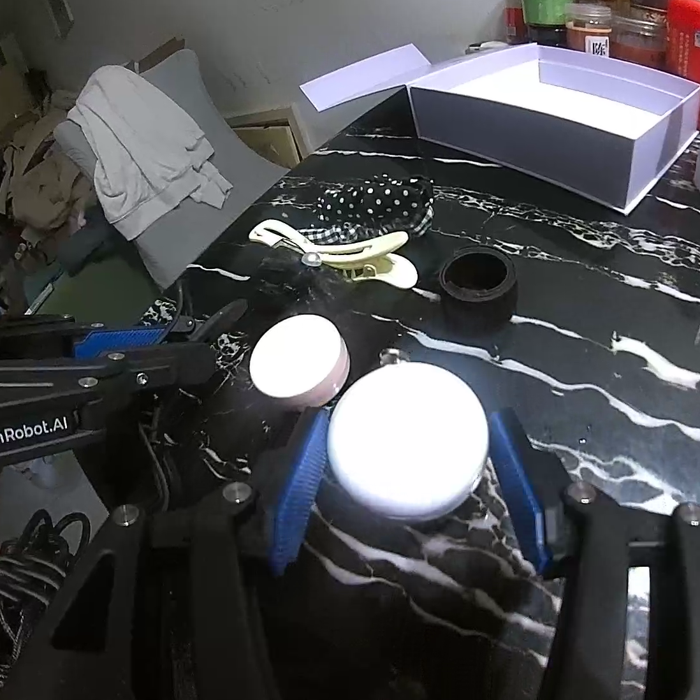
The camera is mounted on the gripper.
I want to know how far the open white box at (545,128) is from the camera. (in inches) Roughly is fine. 10 in
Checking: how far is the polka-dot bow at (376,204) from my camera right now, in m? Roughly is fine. 0.23 m
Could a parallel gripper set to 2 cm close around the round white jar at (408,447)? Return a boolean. false
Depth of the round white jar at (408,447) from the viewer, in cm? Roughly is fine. 10 cm
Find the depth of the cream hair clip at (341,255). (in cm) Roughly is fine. 23 cm
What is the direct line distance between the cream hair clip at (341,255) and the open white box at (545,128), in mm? 173 mm
